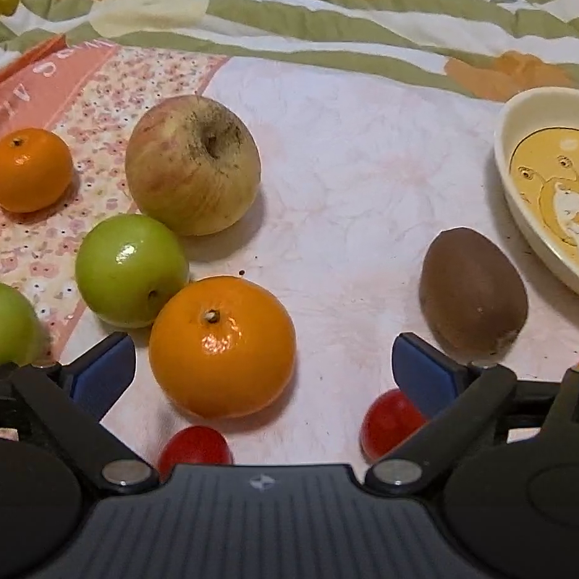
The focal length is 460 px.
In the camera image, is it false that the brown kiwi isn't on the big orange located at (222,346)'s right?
yes

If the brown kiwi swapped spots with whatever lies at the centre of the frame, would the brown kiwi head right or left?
left

